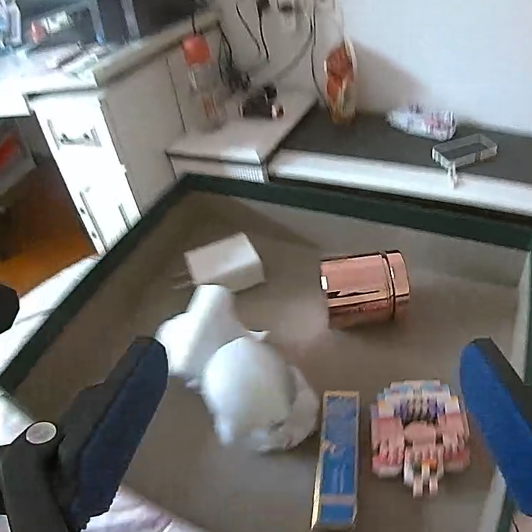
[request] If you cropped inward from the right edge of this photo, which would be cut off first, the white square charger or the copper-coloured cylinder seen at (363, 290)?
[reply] the copper-coloured cylinder
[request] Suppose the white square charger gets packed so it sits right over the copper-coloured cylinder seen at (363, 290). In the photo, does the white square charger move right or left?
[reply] right
